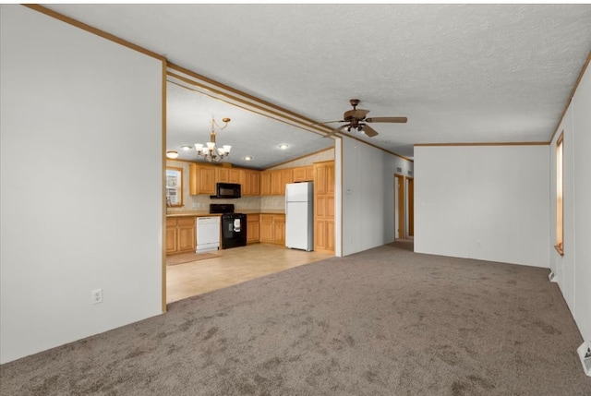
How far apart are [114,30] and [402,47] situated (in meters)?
2.47

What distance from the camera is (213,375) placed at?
1.92 m

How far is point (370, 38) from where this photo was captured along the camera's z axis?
2404mm

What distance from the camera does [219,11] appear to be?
2121 mm

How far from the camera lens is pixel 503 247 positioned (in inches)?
225

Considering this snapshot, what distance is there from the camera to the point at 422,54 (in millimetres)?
2637

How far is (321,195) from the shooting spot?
688cm

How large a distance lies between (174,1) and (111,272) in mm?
2233

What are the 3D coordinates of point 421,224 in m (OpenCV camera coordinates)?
(2.84, 0.60, 6.57)

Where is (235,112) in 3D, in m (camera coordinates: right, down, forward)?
(-1.00, -1.43, 4.84)

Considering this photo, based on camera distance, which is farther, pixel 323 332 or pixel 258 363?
pixel 323 332

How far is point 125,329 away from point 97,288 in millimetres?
440

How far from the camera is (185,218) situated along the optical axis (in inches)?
261

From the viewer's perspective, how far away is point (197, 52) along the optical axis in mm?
2771

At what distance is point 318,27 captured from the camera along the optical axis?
89.7 inches

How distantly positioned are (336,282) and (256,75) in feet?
9.51

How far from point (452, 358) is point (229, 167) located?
6.70 meters

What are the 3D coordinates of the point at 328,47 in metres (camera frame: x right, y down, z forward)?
(0.29, -1.34, 2.59)

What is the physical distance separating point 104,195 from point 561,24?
12.3 ft

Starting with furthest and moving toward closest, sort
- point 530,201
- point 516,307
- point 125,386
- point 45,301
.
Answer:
point 530,201
point 516,307
point 45,301
point 125,386

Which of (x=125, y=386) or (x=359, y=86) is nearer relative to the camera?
(x=125, y=386)

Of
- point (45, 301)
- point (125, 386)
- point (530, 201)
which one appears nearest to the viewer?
point (125, 386)
